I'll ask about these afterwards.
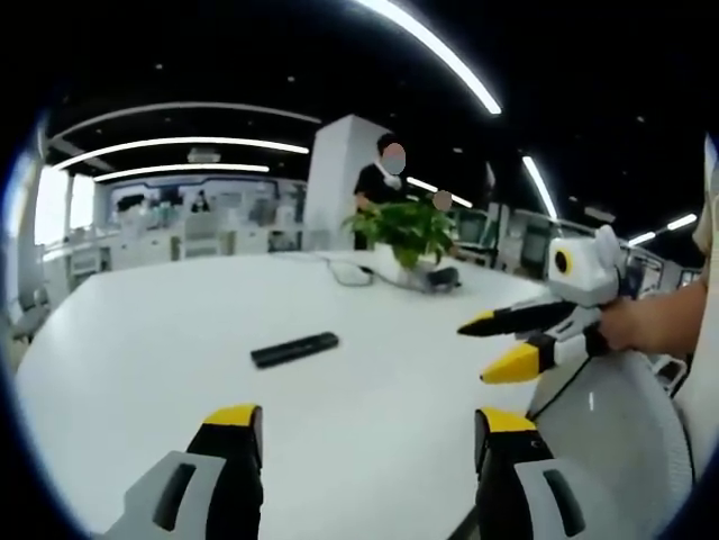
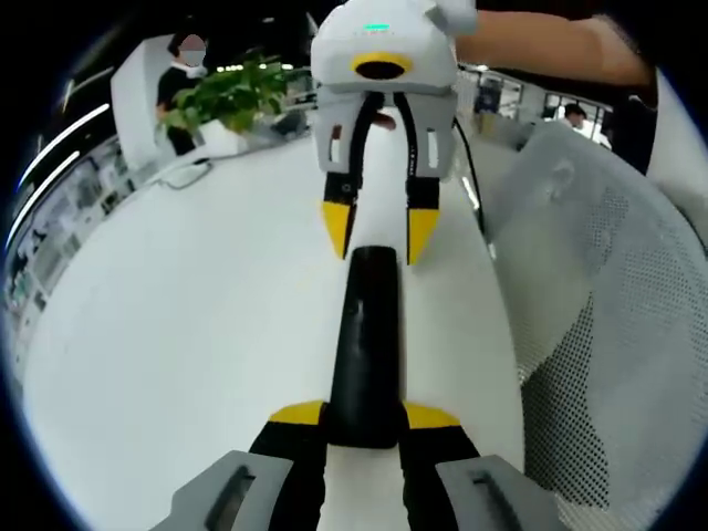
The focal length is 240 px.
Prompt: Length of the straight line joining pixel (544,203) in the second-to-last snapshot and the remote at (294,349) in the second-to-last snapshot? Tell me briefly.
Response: They're about 14.6 ft apart.

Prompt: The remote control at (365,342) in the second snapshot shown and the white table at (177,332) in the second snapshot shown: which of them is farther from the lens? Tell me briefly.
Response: The white table lies farther out.

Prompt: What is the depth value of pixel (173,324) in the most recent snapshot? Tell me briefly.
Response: Estimated at 0.5 ft.

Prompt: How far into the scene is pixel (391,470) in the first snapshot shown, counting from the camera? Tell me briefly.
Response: Pixel (391,470) in the first snapshot shown sits about 0.6 ft away.

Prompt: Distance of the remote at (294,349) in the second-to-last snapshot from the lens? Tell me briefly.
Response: Approximately 1.2 ft.

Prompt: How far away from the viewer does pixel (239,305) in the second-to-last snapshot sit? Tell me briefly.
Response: Its depth is about 1.6 ft.

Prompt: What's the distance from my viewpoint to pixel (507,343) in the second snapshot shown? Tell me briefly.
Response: I'd say 0.5 ft.

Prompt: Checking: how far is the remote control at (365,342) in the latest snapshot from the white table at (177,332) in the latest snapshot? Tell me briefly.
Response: Roughly 0.6 ft in a straight line.

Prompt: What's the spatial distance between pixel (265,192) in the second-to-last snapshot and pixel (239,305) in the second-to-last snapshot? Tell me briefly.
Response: It comes to 13.6 ft.

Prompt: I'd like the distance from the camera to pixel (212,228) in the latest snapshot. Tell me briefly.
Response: Around 0.8 ft.

